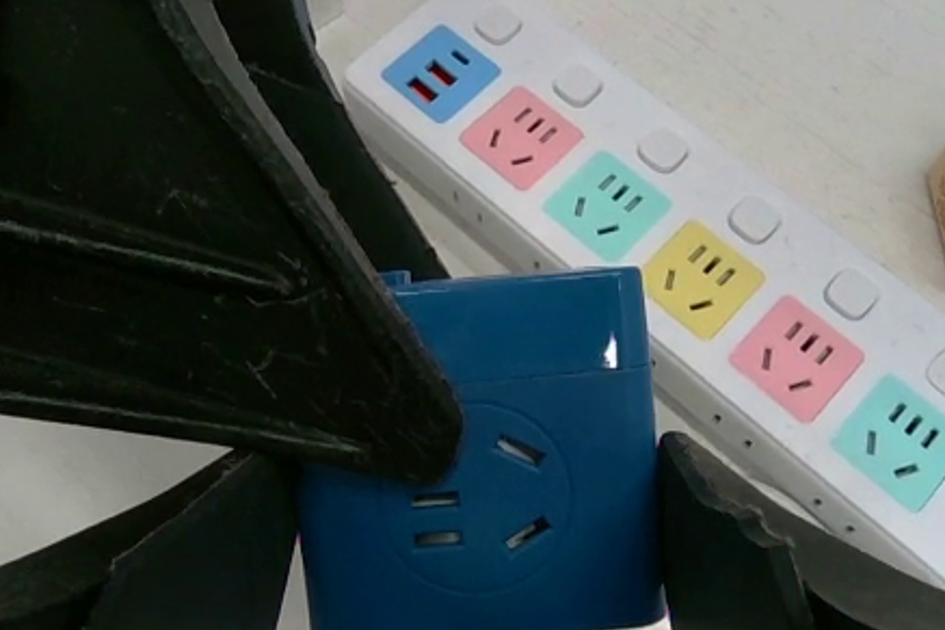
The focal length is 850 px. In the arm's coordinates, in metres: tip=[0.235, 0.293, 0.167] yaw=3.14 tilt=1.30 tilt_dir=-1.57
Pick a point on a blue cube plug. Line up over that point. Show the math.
Blue cube plug: pixel (537, 537)
Going straight down, the gripper lands at: (479, 451)
Offset right in the image ~ 0.010 m
Offset up in the image ~ -0.017 m
Image right, in the arm's axes = (cos(yaw), sin(yaw)) = (cos(3.14), sin(3.14)) = (-1.000, 0.002)
Image up, in the arm's axes = (-sin(yaw), cos(yaw)) = (-0.002, -1.000)
Move = offset right * image right + offset up * image up = 0.010 * (-1.000, 0.002) + (-0.017) * (-0.002, -1.000) = (-0.010, 0.017) m
Goal = tip + move = (0.235, 0.293) + (-0.010, 0.017) = (0.225, 0.310) m
Length of the move = sqrt((-0.010)**2 + 0.017**2) = 0.01972 m
Already lined up (within 0.02 m)? 0.01972 < 0.02, so yes
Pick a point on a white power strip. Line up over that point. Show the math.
White power strip: pixel (829, 382)
Going straight down, the gripper lands at: (479, 451)
Offset right in the image ~ 0.106 m
Offset up in the image ~ 0.059 m
Image right, in the arm's axes = (cos(yaw), sin(yaw)) = (cos(3.14), sin(3.14)) = (-1.000, 0.002)
Image up, in the arm's axes = (-sin(yaw), cos(yaw)) = (-0.002, -1.000)
Move = offset right * image right + offset up * image up = 0.106 * (-1.000, 0.002) + 0.059 * (-0.002, -1.000) = (-0.106, -0.059) m
Goal = tip + move = (0.235, 0.293) + (-0.106, -0.059) = (0.129, 0.234) m
Length of the move = sqrt((-0.106)**2 + (-0.059)**2) = 0.121 m
Already lined up (within 0.02 m)? 0.121 >= 0.02, so no
